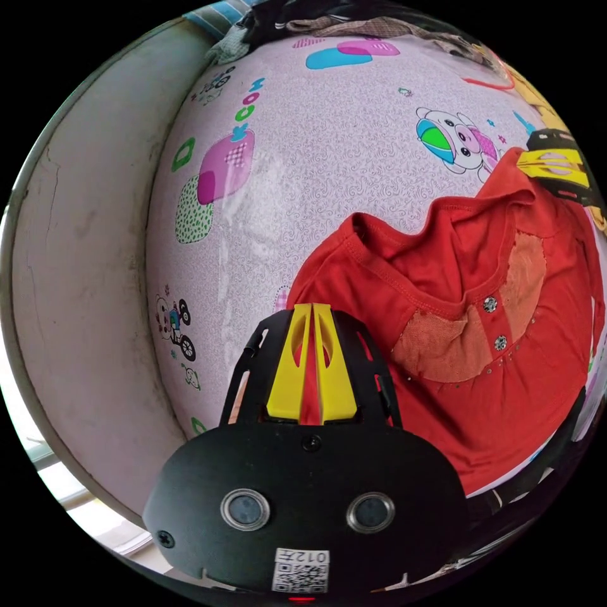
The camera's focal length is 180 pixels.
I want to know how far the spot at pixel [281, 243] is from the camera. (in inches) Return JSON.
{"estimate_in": 7.2}
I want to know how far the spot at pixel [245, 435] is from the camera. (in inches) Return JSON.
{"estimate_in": 1.9}
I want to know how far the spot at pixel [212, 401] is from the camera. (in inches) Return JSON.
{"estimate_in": 11.3}
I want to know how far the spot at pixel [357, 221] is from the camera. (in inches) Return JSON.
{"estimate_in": 5.6}
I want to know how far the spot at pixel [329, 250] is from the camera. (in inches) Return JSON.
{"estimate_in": 6.1}
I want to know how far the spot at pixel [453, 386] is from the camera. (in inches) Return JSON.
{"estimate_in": 5.3}
